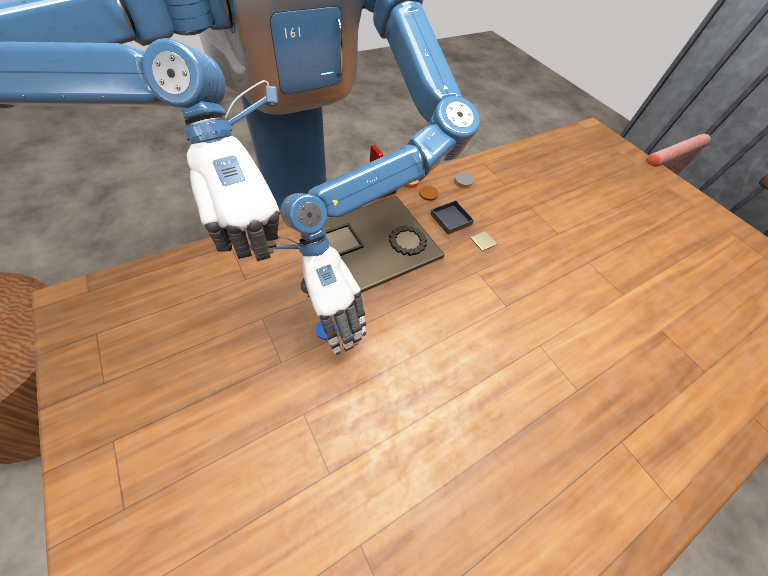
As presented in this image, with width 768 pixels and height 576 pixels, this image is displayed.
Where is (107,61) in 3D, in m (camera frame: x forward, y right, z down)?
(0.444, -0.360, -0.295)

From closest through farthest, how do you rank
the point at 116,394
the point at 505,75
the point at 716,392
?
1. the point at 116,394
2. the point at 716,392
3. the point at 505,75

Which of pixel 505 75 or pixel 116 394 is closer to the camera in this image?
pixel 116 394

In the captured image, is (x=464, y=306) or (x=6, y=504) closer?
(x=464, y=306)

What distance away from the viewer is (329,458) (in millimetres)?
741

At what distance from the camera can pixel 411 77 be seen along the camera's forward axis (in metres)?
0.858

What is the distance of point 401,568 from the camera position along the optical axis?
64.9cm

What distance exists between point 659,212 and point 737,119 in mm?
1203

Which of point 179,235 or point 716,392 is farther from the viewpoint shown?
point 179,235

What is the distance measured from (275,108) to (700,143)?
6.082 feet

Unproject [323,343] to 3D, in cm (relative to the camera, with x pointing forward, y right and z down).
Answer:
(88.6, -15.7, 14.4)

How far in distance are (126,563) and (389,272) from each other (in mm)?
826

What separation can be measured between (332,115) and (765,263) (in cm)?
276.0

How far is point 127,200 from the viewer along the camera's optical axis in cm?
212.0

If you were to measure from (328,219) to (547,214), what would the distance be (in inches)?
30.96

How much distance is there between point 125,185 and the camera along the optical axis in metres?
2.188

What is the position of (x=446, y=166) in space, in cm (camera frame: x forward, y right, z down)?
(133.9, 24.5, -47.7)

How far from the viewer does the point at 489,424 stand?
2.662 feet

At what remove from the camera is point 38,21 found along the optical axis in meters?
0.567

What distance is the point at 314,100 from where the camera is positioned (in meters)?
0.981

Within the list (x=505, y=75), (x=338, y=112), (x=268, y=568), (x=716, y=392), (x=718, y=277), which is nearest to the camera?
(x=268, y=568)

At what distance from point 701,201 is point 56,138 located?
147.79 inches

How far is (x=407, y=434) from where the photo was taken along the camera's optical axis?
2.566ft
